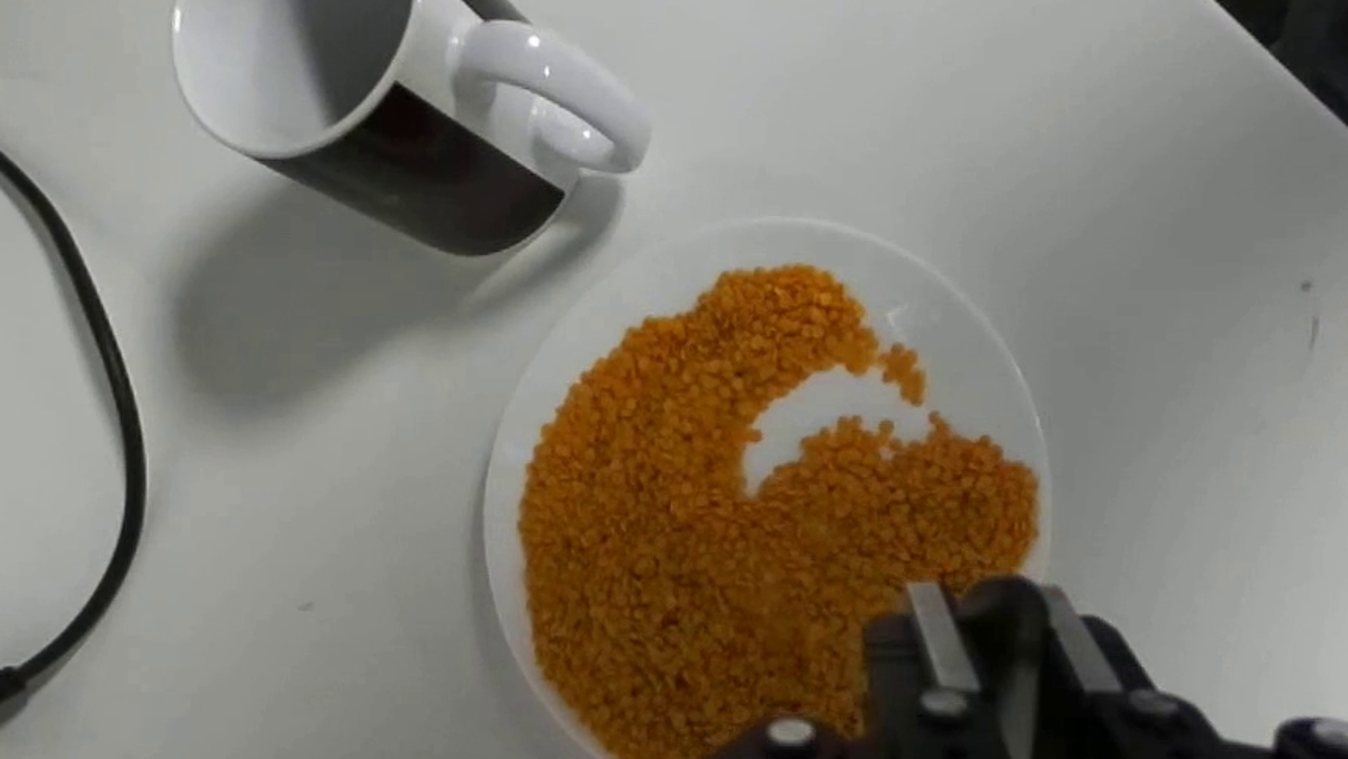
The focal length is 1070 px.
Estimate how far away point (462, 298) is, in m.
0.40
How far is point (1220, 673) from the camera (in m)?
0.31
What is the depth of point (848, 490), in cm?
33.7
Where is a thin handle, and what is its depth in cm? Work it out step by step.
Location: (510, 53)
Opposite edges: (472, 27), (643, 159)
Apparent size = sqrt((643 - 472)^2 + (159 - 27)^2) = 216 px
Real size ≈ 6.4 cm
Distance = focal length * real size / apparent size = 1070 * 6.4 / 216 = 31.7 cm
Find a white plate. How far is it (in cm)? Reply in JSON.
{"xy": [920, 312], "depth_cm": 33.8}
